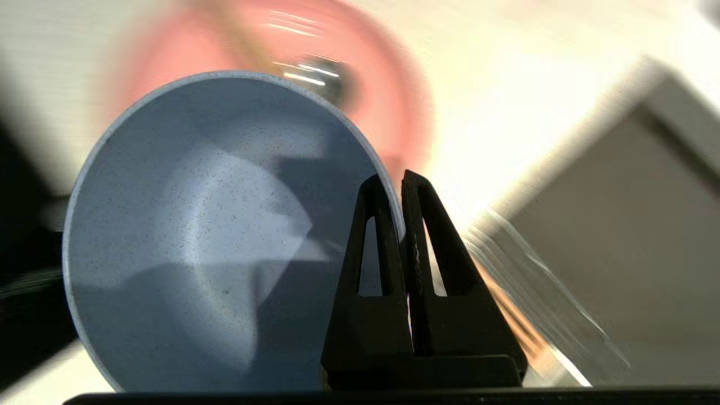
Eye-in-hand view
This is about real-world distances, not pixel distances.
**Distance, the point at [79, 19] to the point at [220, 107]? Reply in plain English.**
The distance is about 20.2cm.

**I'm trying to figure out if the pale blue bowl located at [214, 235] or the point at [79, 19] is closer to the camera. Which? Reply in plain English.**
The nearer one is the pale blue bowl located at [214, 235].

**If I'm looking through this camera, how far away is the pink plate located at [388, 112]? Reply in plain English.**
I'd say 27.6cm.

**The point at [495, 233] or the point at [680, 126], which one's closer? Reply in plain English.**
The point at [495, 233], it seems.

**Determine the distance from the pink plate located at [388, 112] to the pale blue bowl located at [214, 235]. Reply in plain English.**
They're about 15.9cm apart.

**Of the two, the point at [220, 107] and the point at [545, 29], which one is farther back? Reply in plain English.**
The point at [545, 29].

